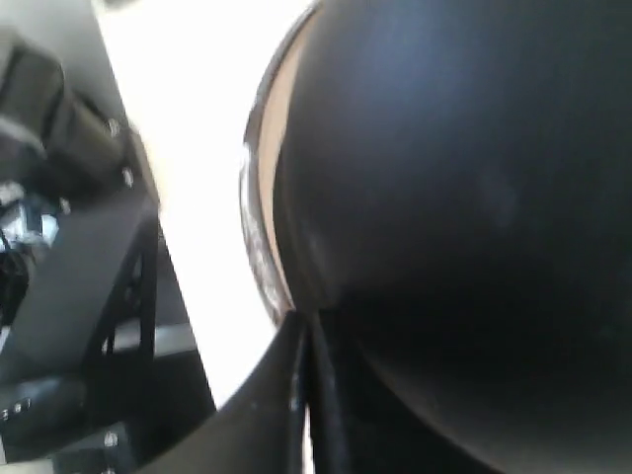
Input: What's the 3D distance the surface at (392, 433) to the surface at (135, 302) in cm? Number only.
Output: 56.6
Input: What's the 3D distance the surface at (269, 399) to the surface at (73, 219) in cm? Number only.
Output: 50.9
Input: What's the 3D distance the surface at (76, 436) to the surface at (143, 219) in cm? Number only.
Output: 22.5
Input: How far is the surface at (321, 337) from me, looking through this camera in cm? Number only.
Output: 10.1
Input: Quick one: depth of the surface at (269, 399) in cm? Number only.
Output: 7.8
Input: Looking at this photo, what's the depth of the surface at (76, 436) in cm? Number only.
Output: 49.0
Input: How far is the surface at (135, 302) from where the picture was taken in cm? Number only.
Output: 58.3
